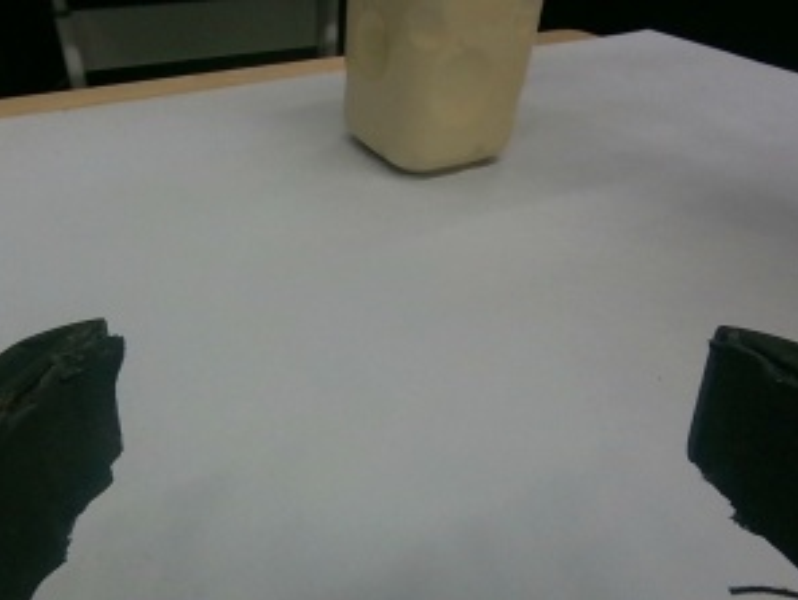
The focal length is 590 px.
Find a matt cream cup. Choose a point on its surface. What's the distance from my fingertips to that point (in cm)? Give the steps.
Where the fingertips would meet: pixel (398, 362), depth ≈ 11.4 cm
Matt cream cup: pixel (439, 82), depth ≈ 29.1 cm
Ahead = object depth - fingertip depth = 29.1 - 11.4 = 17.7 cm
Right of the fingertips ≈ 3.5 cm
Down from the fingertips ≈ -12.8 cm
Distance = sqrt(ahead^2 + right^2 + down^2) = sqrt(17.7^2 + 3.5^2 + (-12.8)^2) = 22.1 cm
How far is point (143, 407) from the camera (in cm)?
19.1
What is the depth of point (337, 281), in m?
0.250
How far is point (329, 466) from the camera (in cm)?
17.8
